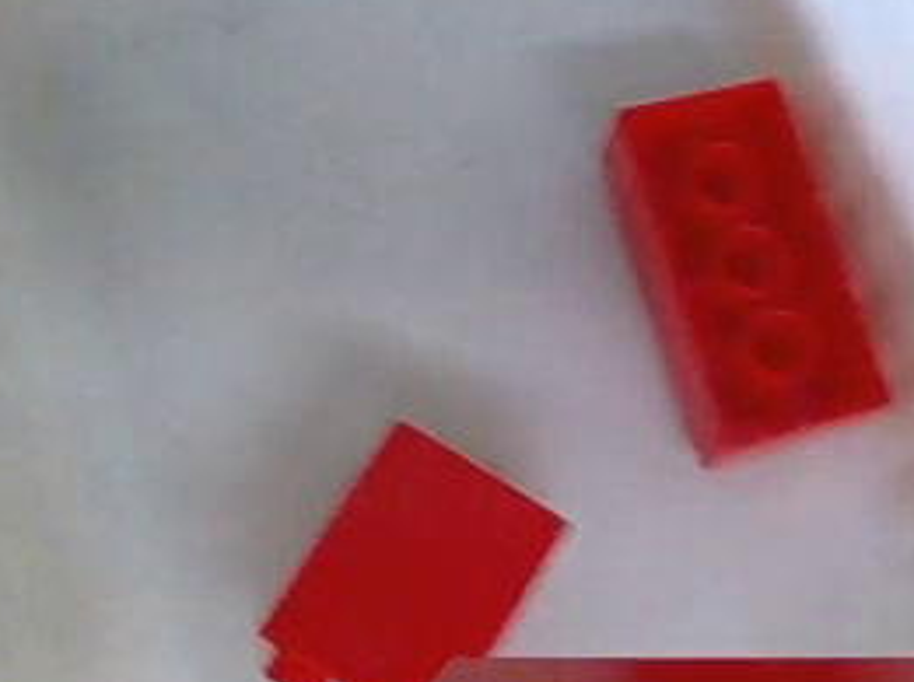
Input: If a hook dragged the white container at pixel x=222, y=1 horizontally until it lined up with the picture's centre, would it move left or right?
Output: right
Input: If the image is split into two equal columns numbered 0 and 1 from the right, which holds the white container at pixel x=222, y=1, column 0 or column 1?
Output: column 1
